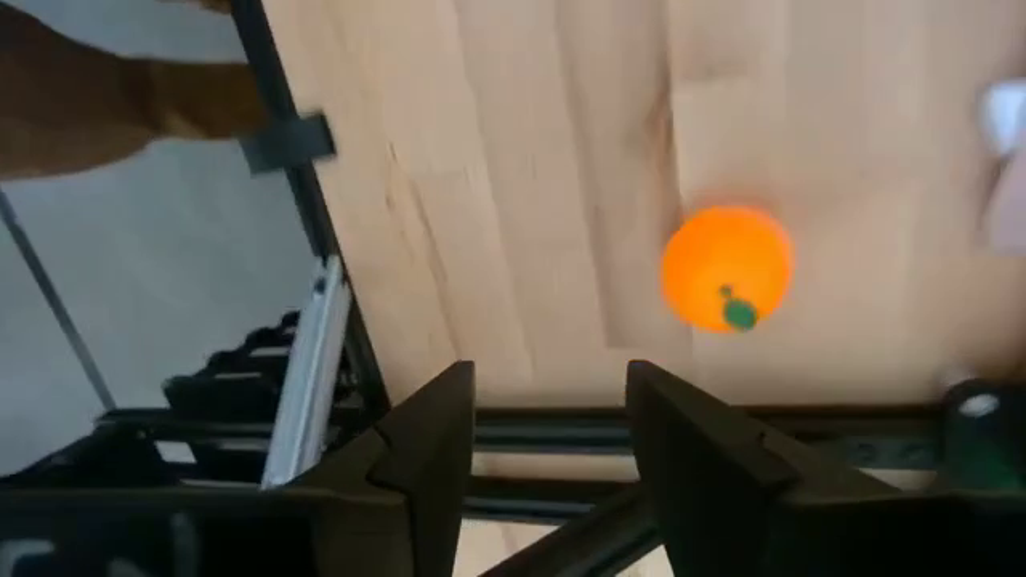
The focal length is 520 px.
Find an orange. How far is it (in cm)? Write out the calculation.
Location: (728, 268)
Opposite edges: (661, 269), (792, 269)
Span in the image = 792 − 661 = 131 px
Real span ≈ 5.2 cm
Depth = focal length × real span ÷ span in the image = 520 × 5.2 ÷ 131 = 20.6 cm
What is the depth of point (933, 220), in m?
0.22
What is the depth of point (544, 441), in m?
0.30
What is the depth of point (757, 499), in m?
0.06
